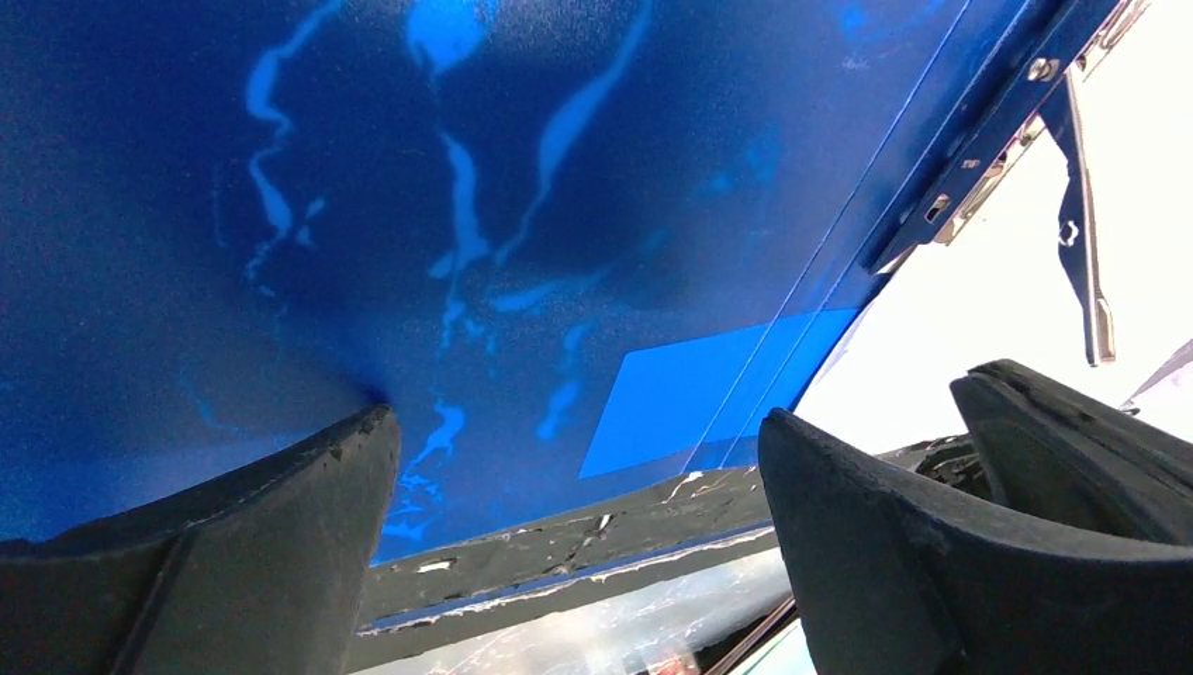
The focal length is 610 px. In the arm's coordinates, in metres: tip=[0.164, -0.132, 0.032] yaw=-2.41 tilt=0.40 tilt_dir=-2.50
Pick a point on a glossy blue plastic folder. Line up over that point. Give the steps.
Glossy blue plastic folder: pixel (352, 211)
Spot straight below the gripper: (550, 361)
Offset right in the image: about -0.033 m
Offset up in the image: about 0.061 m
Image right, in the arm's axes = (cos(yaw), sin(yaw)) = (cos(-2.41), sin(-2.41)) = (-0.744, -0.668)
Image up, in the arm's axes = (-sin(yaw), cos(yaw)) = (0.668, -0.744)
Move = offset right * image right + offset up * image up = -0.033 * (-0.744, -0.668) + 0.061 * (0.668, -0.744) = (0.065, -0.023) m
New position = tip + move = (0.164, -0.132) + (0.065, -0.023) = (0.229, -0.155) m
Distance to move = sqrt(0.065^2 + (-0.023)^2) = 0.069 m
Lined up already (within 0.02 m)? 0.069 >= 0.02, so no
